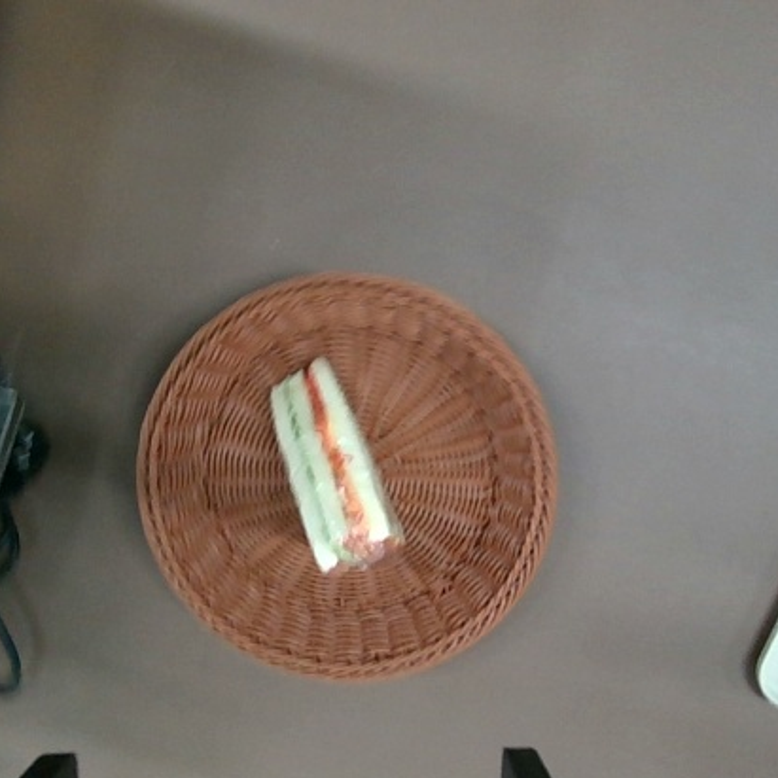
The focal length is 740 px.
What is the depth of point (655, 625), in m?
0.598
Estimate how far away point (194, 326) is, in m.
0.547
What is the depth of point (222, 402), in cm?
55.0
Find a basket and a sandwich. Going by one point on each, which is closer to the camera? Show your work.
Basket: pixel (211, 568), depth ≈ 54.9 cm
Sandwich: pixel (334, 466), depth ≈ 47.5 cm
Compare the depths: 47.5 < 54.9
Closer: sandwich
